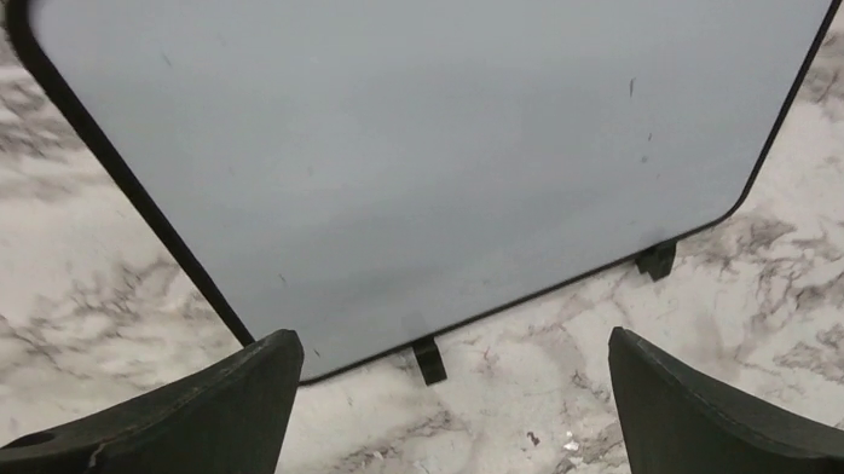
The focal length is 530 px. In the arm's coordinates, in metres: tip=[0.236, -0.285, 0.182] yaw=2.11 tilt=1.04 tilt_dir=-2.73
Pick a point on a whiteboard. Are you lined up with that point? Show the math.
Whiteboard: at (397, 148)
Going straight down, the gripper lands at: (405, 348)
Offset right in the picture ≈ -0.014 m
Offset up in the picture ≈ 0.071 m
Picture right, in the arm's axes = (cos(yaw), sin(yaw)) = (cos(2.11), sin(2.11)) = (-0.513, 0.858)
Picture up, in the arm's axes = (-sin(yaw), cos(yaw)) = (-0.858, -0.513)
Move = offset right * picture right + offset up * picture up = -0.014 * (-0.513, 0.858) + 0.071 * (-0.858, -0.513) = (-0.054, -0.048) m
New position = tip + move = (0.236, -0.285) + (-0.054, -0.048) = (0.182, -0.333) m
Distance to move = sqrt((-0.054)^2 + (-0.048)^2) = 0.072 m
Lined up (within 0.02 m)? 0.072 >= 0.02, so no
